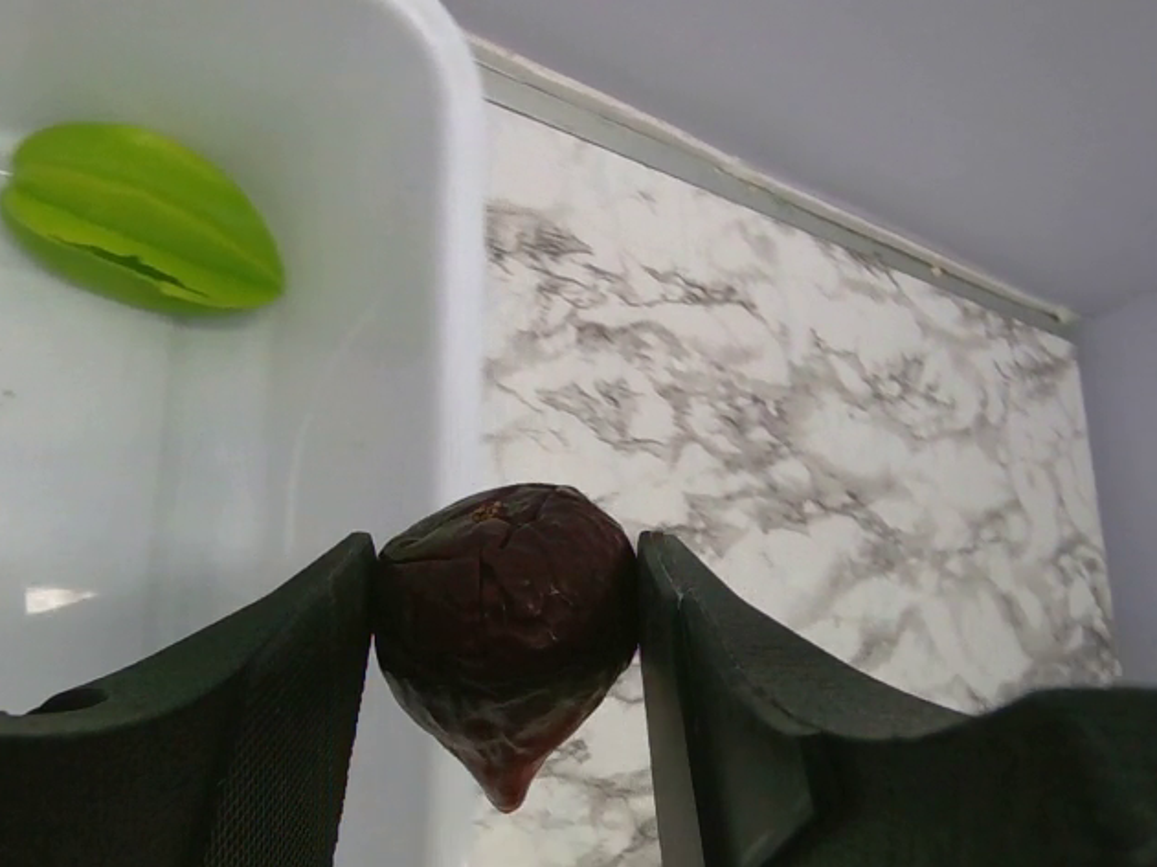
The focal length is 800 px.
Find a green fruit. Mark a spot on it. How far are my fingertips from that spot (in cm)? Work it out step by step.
Where the fingertips would meet: at (506, 550), depth ≈ 14.9 cm
Green fruit: at (123, 210), depth ≈ 27.8 cm
Ahead = object depth − fingertip depth = 27.8 − 14.9 = 12.9 cm
Right of the fingertips ≈ -14.1 cm
Down from the fingertips ≈ -10.3 cm
Total distance = √(ahead² + right² + down²) = √(12.9² + (-14.1)² + (-10.3)²) = 21.7 cm
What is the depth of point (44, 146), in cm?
27.2
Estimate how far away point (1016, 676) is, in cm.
66.7
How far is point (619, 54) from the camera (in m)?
0.466
